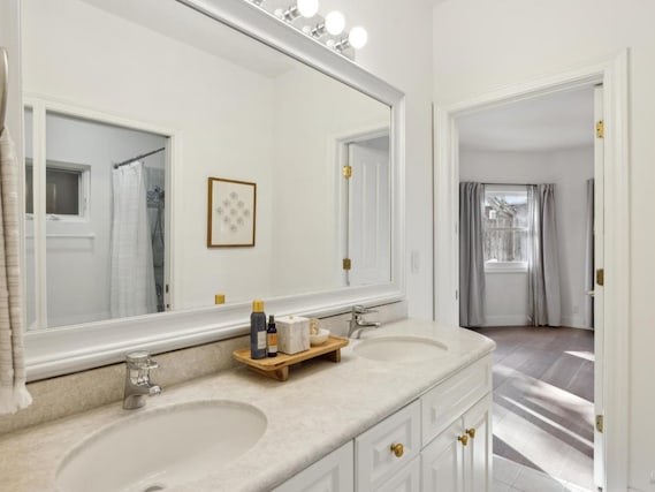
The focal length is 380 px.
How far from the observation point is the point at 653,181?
165 centimetres

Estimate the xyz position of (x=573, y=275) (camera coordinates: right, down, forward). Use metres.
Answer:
(3.40, 0.41, 5.28)

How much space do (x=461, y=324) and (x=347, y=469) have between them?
15.9 feet

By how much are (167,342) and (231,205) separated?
473 millimetres

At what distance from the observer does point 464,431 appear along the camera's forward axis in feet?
4.33

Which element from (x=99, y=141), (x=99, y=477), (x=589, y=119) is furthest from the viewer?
(x=589, y=119)

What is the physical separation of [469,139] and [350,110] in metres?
3.61

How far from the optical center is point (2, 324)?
1.41 feet

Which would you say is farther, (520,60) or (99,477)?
(520,60)

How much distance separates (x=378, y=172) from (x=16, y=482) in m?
1.65

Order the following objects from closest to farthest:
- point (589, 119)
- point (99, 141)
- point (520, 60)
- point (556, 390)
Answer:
point (99, 141) → point (520, 60) → point (556, 390) → point (589, 119)

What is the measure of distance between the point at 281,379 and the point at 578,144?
550 cm

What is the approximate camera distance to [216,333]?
1.14 meters

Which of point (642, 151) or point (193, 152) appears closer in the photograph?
point (193, 152)

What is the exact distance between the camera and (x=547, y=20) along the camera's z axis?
1.92m

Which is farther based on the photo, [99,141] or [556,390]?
[556,390]

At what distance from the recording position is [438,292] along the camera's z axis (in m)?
2.28

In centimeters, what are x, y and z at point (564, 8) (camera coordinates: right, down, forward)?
(116, -116, 187)

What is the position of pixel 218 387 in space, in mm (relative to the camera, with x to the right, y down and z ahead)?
(-296, 383, 1019)

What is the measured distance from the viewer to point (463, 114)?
224 cm

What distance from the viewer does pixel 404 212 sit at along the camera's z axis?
1.99m

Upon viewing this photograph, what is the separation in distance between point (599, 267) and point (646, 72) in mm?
876

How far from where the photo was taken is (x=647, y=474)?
5.49ft
